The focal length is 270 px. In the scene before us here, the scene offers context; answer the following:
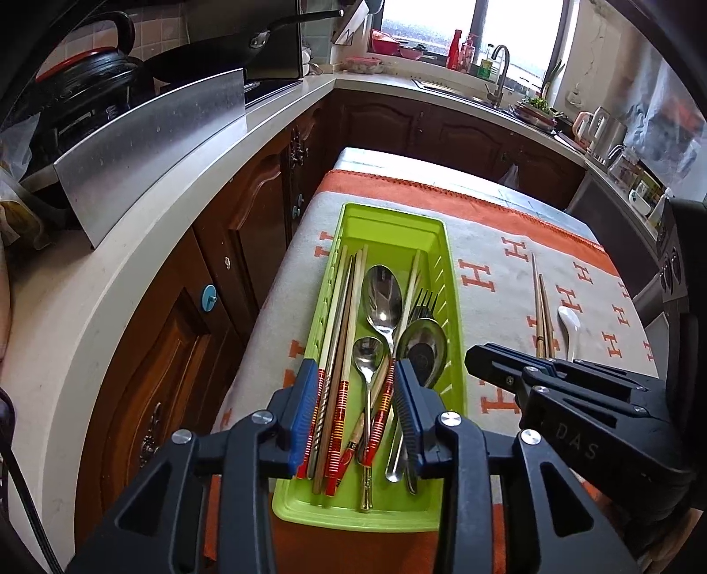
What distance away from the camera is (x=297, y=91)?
19.75 inches

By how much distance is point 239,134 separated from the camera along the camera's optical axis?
0.960 feet

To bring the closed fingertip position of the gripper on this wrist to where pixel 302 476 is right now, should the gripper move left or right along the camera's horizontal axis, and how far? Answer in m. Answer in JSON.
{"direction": "left", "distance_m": 0.035}

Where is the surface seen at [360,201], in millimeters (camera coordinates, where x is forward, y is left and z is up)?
(376, -12, 142)

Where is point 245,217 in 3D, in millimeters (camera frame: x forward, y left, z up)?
(412, 176, 137)

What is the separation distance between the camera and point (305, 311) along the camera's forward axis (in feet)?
0.835

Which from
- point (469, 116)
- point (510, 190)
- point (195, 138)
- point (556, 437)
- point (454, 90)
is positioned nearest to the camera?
point (556, 437)

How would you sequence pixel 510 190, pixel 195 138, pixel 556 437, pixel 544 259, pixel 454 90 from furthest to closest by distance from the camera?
pixel 454 90
pixel 510 190
pixel 544 259
pixel 195 138
pixel 556 437

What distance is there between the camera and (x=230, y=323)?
42.0 cm

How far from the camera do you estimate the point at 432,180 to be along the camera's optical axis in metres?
0.457

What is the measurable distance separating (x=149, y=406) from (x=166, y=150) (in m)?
0.277

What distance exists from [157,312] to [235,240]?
0.660ft

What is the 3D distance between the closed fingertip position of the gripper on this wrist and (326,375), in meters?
0.089

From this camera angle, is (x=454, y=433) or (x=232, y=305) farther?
(x=232, y=305)

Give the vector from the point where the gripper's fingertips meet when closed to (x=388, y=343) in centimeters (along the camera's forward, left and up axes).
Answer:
(10.1, -3.2, -0.3)

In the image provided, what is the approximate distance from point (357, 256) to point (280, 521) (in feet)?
0.855

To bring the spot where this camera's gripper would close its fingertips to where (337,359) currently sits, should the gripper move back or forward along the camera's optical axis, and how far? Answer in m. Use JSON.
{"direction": "forward", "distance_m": 0.091}

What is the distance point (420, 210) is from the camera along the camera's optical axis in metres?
0.380

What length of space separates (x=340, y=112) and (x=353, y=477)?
1.038 metres

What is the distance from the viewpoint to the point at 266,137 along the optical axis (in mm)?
350

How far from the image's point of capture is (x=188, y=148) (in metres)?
0.249

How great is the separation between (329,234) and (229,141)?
0.595ft

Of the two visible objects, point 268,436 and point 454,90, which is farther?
point 454,90

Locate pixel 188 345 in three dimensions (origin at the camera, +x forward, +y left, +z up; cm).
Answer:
(30.5, 21.3, -6.0)

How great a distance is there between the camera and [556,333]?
0.892ft

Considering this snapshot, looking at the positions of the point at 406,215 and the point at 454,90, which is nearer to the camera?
the point at 406,215

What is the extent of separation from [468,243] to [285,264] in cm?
24.5
